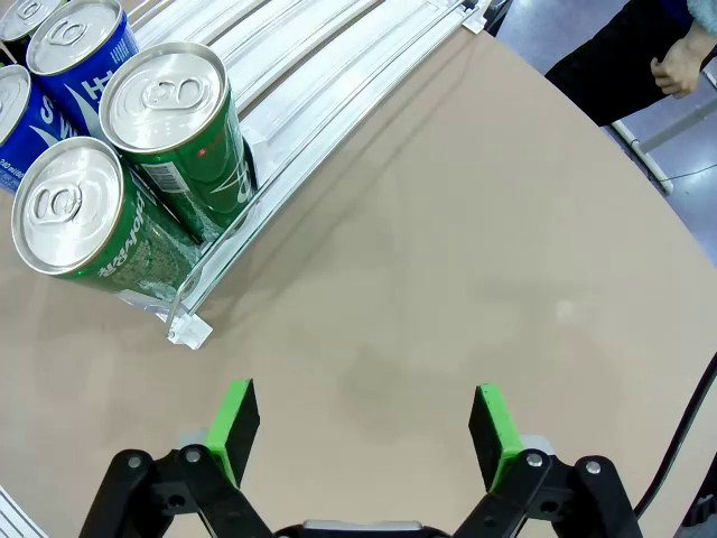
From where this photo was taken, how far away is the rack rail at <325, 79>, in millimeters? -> Along the camera's viewing axis, the rack rail at <325, 79> is 285 millimeters out.
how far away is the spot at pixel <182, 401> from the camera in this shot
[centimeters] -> The z-distance from the camera to the spot at pixel <182, 401> is 24.0 centimeters.
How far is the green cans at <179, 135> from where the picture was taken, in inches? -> The depth of the green cans at <179, 135> is 5.0 inches.
